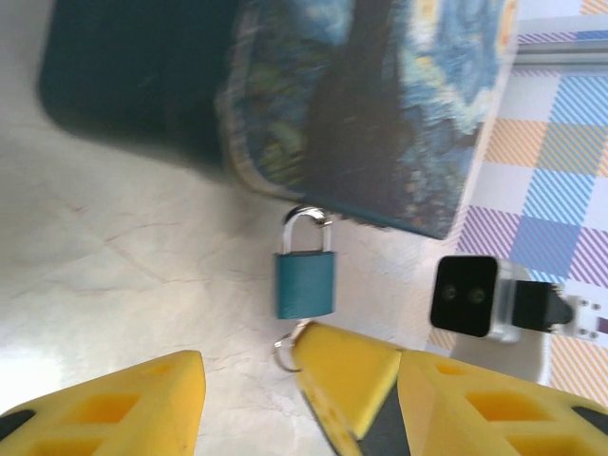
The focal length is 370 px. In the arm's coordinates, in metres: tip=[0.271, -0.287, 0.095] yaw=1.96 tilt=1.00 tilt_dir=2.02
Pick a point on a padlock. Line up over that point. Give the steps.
Padlock: at (305, 285)
Going straight down, the gripper lands at: (122, 286)
Error right in the picture ≈ 0.042 m
Error up in the picture ≈ -0.005 m
Picture right, in the arm's axes = (cos(yaw), sin(yaw)) = (cos(1.96), sin(1.96)) = (-0.379, 0.925)
Picture up, in the arm's axes = (-sin(yaw), cos(yaw)) = (-0.925, -0.379)
Move = error right × picture right + error up × picture up = 0.042 × (-0.379, 0.925) + (-0.005) × (-0.925, -0.379) = (-0.011, 0.041) m
Target = tip + move = (0.271, -0.287) + (-0.011, 0.041) = (0.260, -0.246) m
Length of the move = √((-0.011)² + 0.041²) = 0.042 m
Lined up before moving (within 0.02 m)? 0.042 ≥ 0.02, so no
